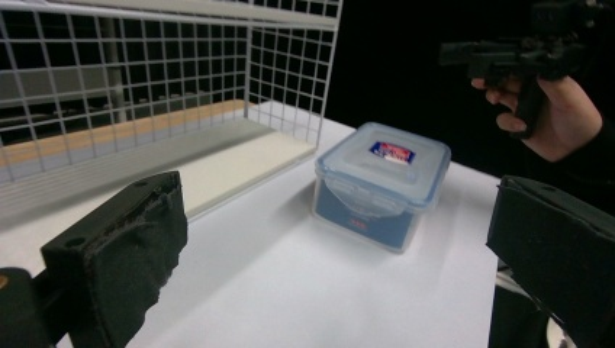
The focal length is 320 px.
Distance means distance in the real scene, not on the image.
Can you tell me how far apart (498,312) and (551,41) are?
28.3 cm

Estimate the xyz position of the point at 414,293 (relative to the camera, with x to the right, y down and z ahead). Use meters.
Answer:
(0.094, 0.105, 0.276)

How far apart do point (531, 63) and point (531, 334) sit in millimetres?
245

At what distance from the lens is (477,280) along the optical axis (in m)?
0.301

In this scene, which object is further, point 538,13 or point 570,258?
point 538,13

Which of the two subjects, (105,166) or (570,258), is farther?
(105,166)

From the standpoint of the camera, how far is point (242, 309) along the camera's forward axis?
0.777 ft

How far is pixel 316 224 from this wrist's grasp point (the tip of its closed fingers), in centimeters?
23.9

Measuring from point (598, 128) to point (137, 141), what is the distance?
1.809 ft

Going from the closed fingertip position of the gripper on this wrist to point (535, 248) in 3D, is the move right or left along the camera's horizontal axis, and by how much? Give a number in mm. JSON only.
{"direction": "right", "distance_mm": 45}

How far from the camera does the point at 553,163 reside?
37.6 centimetres

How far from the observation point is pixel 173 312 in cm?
22.5

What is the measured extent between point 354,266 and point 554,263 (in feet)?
0.775

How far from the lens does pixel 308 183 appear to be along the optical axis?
1.382 ft

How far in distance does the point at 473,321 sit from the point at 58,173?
427mm

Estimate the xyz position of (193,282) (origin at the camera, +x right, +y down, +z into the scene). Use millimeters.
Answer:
(-92, 87, 252)

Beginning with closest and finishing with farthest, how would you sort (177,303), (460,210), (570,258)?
(570,258), (177,303), (460,210)

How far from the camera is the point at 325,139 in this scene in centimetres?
57.1

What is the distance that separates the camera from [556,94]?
327 mm

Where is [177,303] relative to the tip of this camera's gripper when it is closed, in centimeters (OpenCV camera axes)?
(-10.6, 8.9, 11.9)

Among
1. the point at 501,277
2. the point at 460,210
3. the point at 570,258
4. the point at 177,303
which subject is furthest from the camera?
the point at 460,210

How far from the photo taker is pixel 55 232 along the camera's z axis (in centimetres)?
26.0

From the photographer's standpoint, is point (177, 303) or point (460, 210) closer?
point (177, 303)

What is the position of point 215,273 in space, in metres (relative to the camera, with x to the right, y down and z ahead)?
(-0.077, 0.083, 0.263)

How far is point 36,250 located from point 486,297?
37.7 centimetres

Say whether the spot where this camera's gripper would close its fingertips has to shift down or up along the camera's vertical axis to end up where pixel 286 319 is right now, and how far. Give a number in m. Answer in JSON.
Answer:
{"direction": "down", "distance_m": 0.101}

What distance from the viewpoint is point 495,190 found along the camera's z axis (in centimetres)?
49.0
